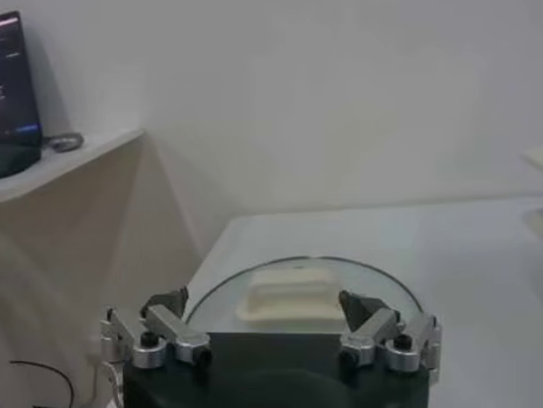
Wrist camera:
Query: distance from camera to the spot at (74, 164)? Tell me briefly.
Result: That's 0.576 m.
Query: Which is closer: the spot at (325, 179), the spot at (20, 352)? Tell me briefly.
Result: Pretty sure it's the spot at (325, 179).
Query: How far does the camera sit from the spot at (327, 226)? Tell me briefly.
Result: 0.662 m from the camera.
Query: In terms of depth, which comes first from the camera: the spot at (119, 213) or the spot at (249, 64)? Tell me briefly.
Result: The spot at (249, 64), by the look of it.
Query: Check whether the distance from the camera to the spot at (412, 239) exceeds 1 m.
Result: no
